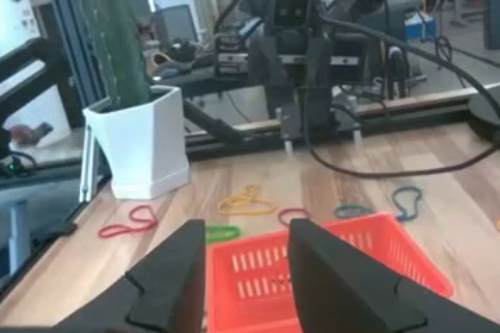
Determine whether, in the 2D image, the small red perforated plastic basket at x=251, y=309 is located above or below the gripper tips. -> below
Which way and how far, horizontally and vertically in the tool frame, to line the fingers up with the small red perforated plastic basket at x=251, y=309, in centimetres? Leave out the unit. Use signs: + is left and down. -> (-2.7, 19.7)
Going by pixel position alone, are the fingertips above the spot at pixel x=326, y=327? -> yes
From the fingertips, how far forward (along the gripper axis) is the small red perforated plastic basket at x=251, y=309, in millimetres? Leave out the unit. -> 216
